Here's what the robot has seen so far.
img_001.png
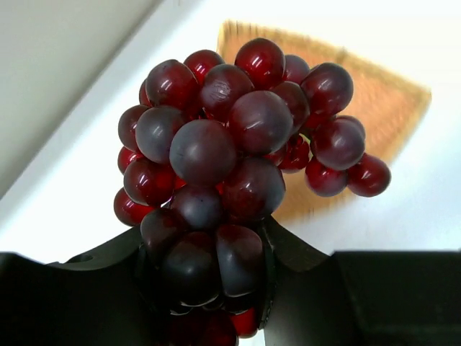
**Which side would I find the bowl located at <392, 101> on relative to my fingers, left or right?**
Right

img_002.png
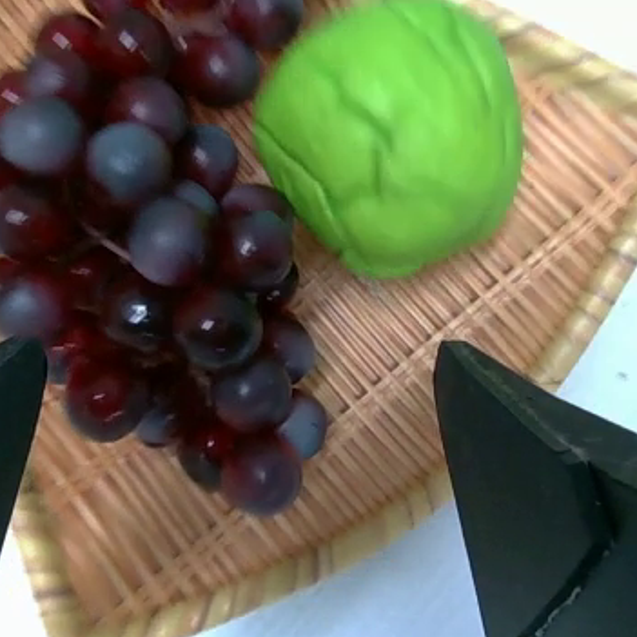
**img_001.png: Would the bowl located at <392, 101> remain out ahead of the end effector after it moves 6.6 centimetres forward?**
Yes

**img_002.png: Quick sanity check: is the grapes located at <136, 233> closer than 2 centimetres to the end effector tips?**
No

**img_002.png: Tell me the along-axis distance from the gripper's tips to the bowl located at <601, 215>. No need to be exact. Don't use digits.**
Six centimetres

